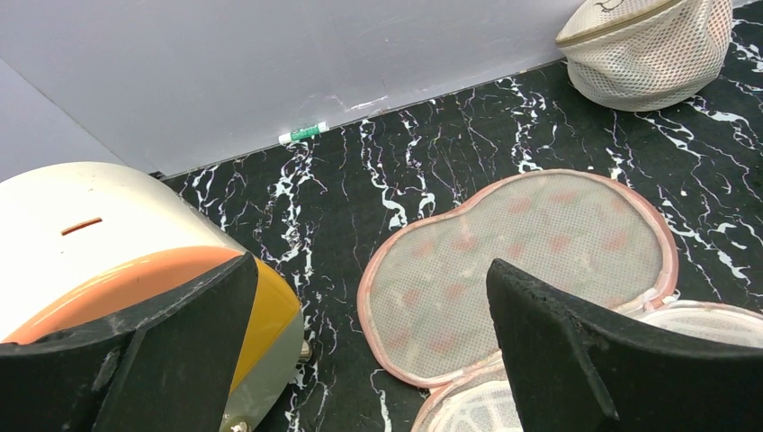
Work out how far left or right the laundry bag at x=644, y=47 is from the claw. [millimetres] Answer in a sentence.
Answer: Lining my fingers up with the laundry bag at x=644, y=47 takes a sideways move of 294 millimeters to the right.
How deep is the laundry bag at x=644, y=47 relative to the fingertips, in the gripper's pointing direction, in millimetres? Answer in a sentence.
Answer: Depth-wise, along the approach, the laundry bag at x=644, y=47 lies in front of the fingers by 333 millimeters.
